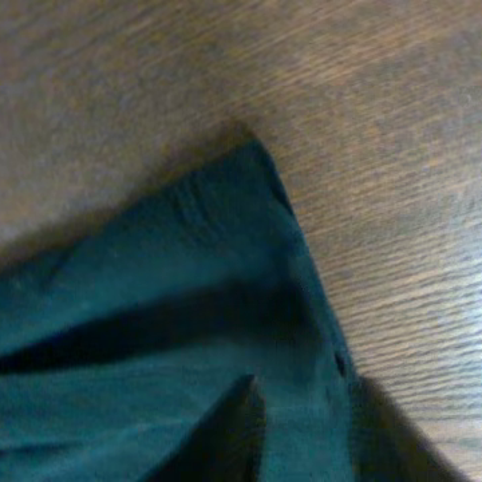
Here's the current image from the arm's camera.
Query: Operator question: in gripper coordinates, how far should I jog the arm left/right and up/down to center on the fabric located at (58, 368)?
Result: 95mm left; 42mm down
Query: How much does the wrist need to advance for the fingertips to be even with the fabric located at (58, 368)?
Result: 57mm
